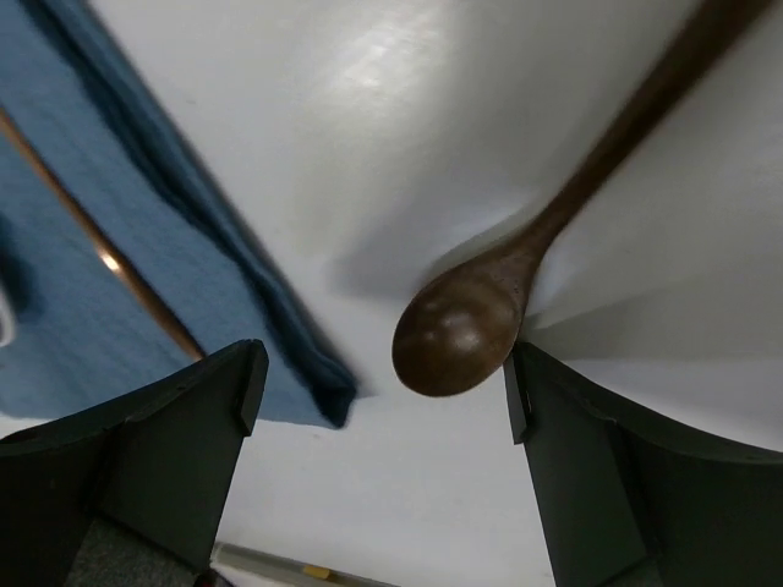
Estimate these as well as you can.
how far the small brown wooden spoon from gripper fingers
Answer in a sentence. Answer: The gap from the gripper tips to the small brown wooden spoon is around 0.031 metres.
